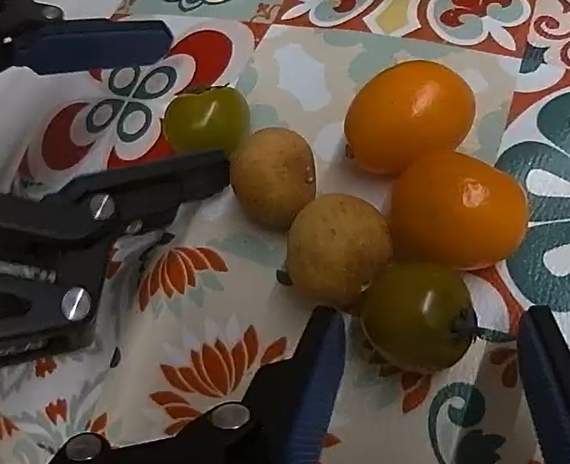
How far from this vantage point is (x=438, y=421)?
4.84 inches

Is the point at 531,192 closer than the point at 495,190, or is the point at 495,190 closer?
the point at 495,190

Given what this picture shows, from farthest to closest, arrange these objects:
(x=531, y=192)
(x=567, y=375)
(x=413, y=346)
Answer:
(x=531, y=192), (x=413, y=346), (x=567, y=375)

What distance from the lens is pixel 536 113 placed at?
143 millimetres

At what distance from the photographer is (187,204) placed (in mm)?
174

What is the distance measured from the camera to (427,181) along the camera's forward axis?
4.74 inches

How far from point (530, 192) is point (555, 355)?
6.3 cm

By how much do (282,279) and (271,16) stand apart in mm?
110

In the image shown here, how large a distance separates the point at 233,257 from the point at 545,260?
9.2 centimetres

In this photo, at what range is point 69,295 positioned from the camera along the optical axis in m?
0.112

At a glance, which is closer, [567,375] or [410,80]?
[567,375]

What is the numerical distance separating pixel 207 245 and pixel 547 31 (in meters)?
0.137

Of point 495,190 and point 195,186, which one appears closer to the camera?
point 495,190

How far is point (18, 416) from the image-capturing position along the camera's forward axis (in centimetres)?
17.0

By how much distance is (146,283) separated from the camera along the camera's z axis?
0.553 ft

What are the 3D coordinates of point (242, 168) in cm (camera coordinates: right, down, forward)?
(-1.2, -1.7, 14.4)

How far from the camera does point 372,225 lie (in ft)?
0.412

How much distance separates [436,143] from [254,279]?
0.220 ft

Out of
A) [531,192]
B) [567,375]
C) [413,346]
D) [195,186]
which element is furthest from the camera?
[195,186]

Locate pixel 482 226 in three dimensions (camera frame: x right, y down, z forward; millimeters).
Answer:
(46, -1, 114)

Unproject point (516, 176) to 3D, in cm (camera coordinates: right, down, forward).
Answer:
(6.7, -1.6, 13.8)

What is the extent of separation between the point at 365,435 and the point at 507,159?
0.089m

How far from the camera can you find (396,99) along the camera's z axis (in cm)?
13.0
